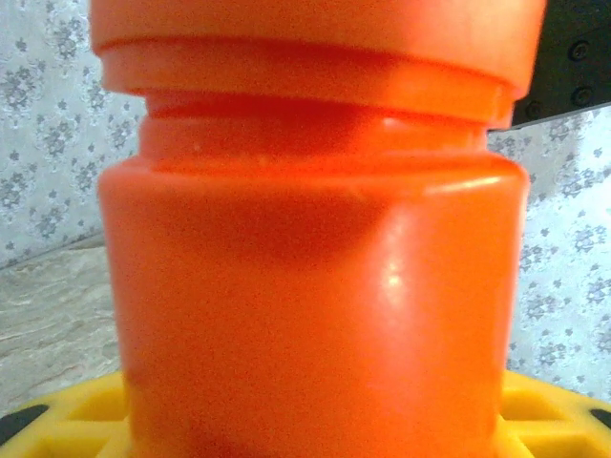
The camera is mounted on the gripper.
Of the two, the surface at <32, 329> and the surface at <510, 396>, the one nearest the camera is the surface at <510, 396>.
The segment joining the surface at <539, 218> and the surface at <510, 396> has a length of 55.6 cm.
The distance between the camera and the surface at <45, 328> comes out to 42.5 cm.
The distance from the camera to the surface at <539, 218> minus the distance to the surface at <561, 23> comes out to 40.8 cm.
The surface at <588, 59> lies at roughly 12.3 cm from the camera.
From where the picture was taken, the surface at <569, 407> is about 6.1 cm away.
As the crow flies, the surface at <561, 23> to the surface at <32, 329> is 52.8 cm.
